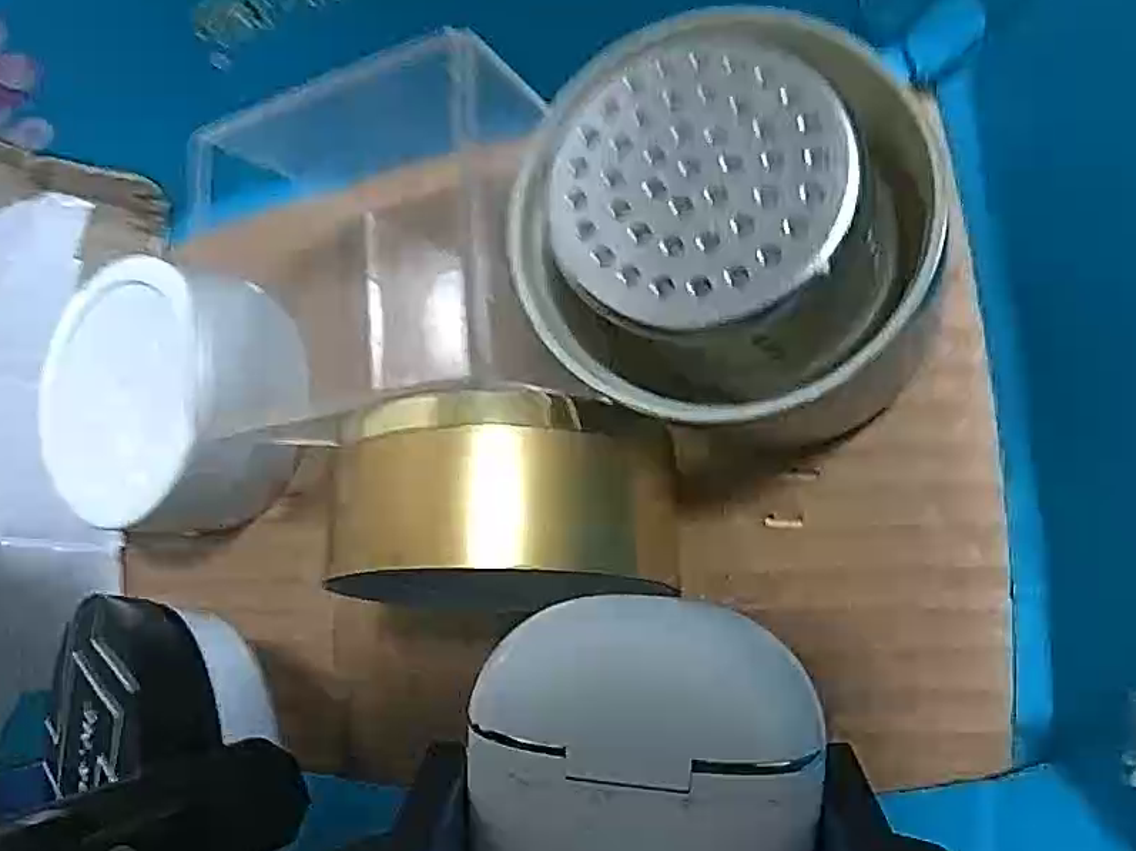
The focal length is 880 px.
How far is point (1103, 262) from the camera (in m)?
0.12
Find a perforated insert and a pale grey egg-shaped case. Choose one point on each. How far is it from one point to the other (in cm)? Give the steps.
Perforated insert: pixel (716, 215), depth ~ 10.6 cm
Pale grey egg-shaped case: pixel (644, 714), depth ~ 9.8 cm
Difference across the image ~ 6.2 cm
Depth difference = 10.6 - 9.8 = 0.8 cm
Total distance = sqrt(difference across the image**2 + depth difference**2) = sqrt(6.2**2 + 0.8**2) = 6.3 cm
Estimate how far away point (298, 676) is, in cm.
19.7
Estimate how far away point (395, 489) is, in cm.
13.2
